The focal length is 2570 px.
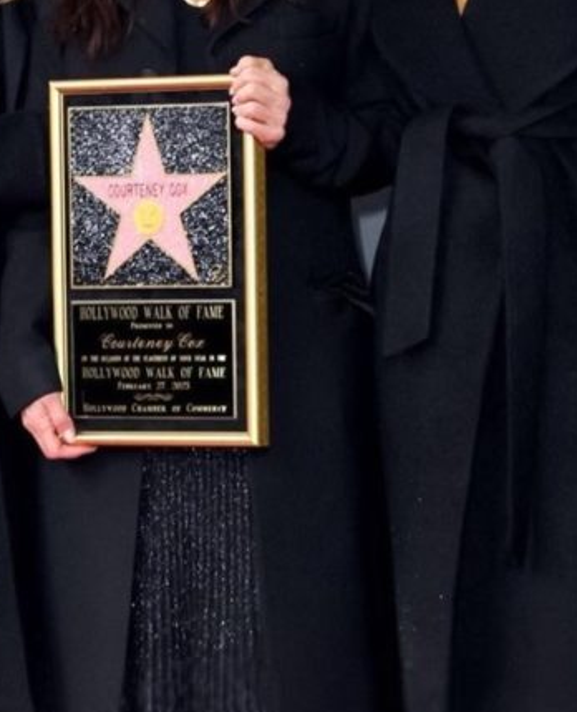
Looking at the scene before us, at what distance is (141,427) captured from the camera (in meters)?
3.09

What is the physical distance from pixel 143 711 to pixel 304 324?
0.52 meters

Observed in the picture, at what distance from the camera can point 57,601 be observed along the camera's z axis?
325 cm

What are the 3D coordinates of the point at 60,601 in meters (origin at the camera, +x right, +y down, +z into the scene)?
(-0.29, 0.31, 3.24)

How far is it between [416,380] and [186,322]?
294 mm

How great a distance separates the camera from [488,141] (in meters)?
3.13

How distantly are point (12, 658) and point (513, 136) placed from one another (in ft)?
3.01

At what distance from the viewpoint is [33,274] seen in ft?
10.6

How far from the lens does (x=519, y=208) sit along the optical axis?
3077mm

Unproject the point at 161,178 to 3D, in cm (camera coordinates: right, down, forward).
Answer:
(-15, -21, 306)

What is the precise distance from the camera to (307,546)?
3.13 meters

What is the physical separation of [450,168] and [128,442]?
20.3 inches

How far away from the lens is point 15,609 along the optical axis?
3300 millimetres

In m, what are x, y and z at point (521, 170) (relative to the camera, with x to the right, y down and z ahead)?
(0.28, -0.22, 3.08)

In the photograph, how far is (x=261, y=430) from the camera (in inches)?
120

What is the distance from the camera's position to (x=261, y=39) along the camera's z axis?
10.4ft

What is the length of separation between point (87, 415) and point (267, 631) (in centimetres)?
34

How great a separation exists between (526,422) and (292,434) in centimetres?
28
